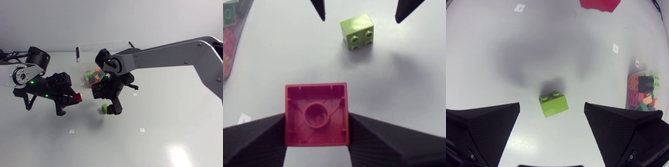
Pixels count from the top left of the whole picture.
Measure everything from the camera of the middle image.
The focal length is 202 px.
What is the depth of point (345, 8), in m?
0.259
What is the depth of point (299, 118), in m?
0.102
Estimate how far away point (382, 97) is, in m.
0.198
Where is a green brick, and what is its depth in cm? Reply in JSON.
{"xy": [358, 32], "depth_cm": 20.4}
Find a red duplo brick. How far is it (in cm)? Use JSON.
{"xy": [317, 113], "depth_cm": 10.3}
